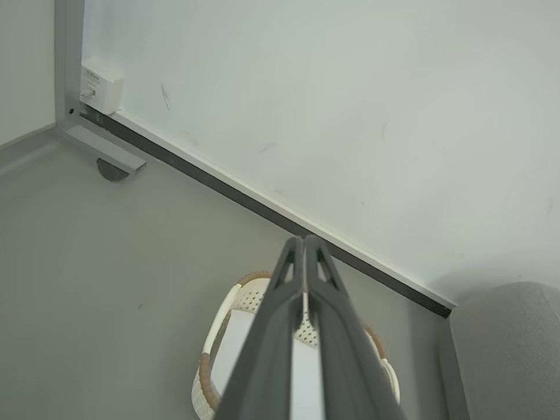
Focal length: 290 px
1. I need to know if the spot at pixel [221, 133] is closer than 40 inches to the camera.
Yes.
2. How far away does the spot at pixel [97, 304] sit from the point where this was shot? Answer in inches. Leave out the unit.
19.2
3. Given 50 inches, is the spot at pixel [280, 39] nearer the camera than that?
Yes.
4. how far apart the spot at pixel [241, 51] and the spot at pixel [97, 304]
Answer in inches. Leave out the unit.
21.7
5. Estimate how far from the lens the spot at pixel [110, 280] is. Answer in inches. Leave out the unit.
20.6
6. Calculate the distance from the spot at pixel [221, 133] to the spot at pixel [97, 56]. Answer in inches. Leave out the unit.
13.1
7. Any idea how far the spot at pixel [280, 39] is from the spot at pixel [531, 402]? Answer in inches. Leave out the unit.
31.7
